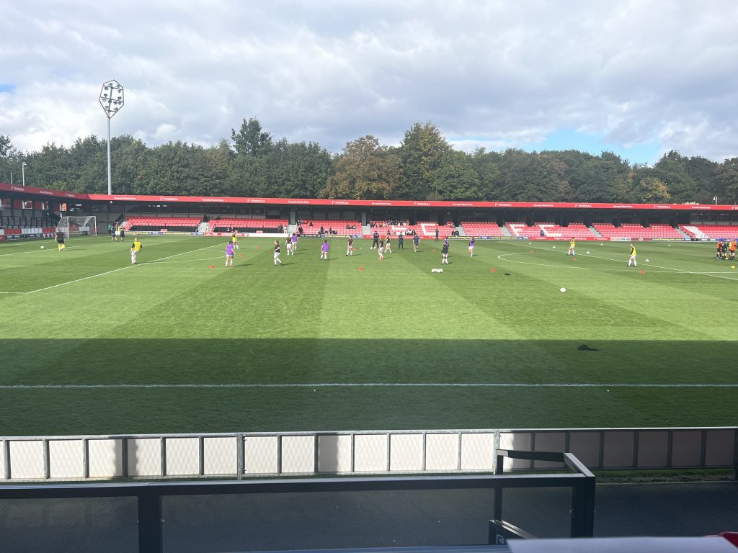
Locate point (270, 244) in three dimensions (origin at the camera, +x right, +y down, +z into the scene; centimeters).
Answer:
(-1061, -346, 6047)

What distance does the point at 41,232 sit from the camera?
65812 millimetres

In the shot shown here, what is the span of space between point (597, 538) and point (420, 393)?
30.9 ft

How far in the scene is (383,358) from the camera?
14.2 meters

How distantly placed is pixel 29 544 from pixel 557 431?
21.2 feet

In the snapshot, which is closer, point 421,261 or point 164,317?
point 164,317

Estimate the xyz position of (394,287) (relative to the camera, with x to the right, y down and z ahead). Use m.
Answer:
(1.22, 0.53, 26.81)

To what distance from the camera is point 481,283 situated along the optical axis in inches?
1135

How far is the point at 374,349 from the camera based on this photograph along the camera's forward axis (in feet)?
49.6

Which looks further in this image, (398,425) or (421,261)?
(421,261)

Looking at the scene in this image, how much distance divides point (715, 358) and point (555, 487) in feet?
44.7

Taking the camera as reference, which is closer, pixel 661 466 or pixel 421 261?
pixel 661 466

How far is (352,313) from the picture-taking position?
20094 mm

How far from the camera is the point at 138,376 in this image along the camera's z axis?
1232 cm

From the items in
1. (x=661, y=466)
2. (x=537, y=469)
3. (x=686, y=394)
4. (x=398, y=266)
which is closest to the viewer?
(x=537, y=469)

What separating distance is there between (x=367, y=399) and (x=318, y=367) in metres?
2.45

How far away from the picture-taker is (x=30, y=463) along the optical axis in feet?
24.9

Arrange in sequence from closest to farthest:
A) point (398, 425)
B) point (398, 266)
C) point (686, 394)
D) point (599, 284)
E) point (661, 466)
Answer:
point (661, 466) < point (398, 425) < point (686, 394) < point (599, 284) < point (398, 266)

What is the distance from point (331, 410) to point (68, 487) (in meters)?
7.97

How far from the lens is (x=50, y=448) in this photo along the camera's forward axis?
7578 millimetres

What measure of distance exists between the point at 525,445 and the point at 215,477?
14.2ft

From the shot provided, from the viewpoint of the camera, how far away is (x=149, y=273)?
30.7 meters

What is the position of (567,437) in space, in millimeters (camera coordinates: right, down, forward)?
(2800, 2271, 7902)
